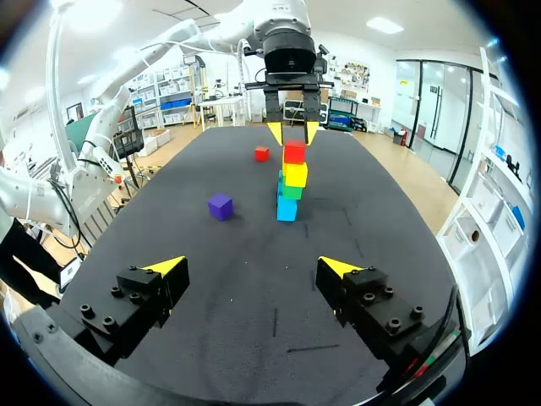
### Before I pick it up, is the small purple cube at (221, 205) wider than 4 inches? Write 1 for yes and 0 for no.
0

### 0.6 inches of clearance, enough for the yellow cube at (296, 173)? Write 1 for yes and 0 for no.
0

